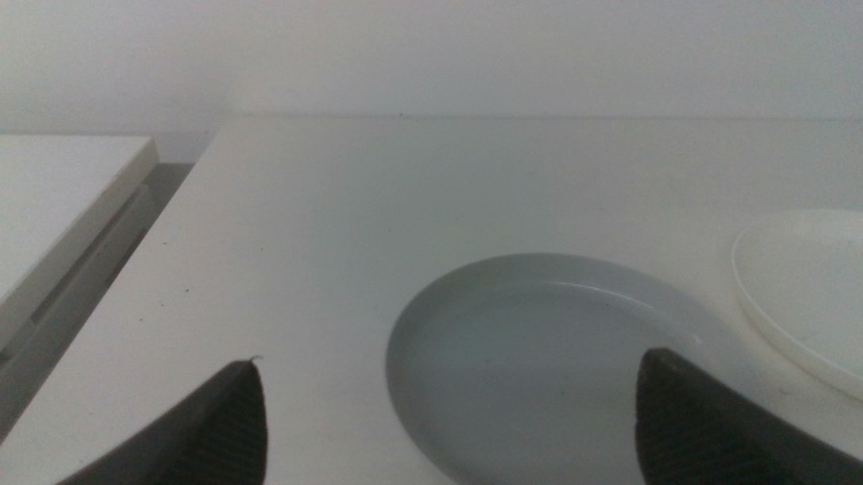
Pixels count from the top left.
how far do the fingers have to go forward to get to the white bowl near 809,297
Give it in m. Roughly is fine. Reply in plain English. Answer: The remaining forward travel before the fingers are even with the white bowl near 809,297 is 0.23 metres.
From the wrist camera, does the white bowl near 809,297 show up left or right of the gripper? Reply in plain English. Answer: To line up with the white bowl near 809,297, the gripper must shift right.
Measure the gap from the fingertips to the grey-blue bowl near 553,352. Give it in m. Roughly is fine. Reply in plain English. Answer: The distance separating the grey-blue bowl near 553,352 from the fingertips is 0.22 metres.
